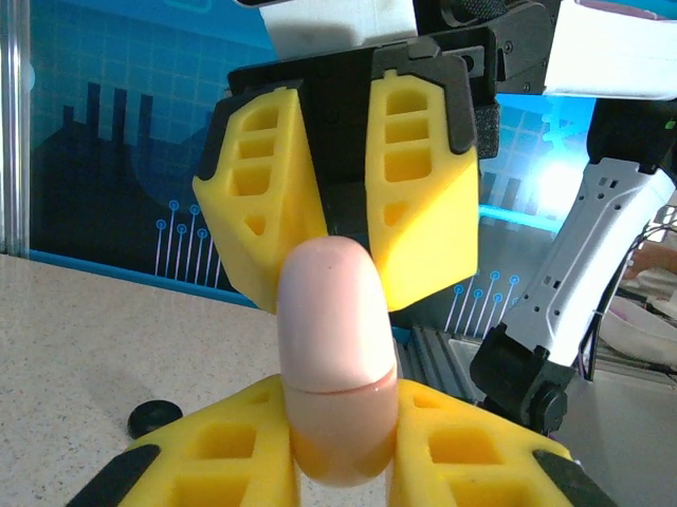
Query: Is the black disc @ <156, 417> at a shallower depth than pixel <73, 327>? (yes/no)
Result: yes
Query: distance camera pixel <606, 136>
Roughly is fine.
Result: About 15 inches.
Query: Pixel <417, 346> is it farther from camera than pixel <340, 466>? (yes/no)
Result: yes
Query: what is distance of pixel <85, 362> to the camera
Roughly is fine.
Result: 18 inches or so.
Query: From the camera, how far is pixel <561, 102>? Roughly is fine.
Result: 25 inches from the camera.
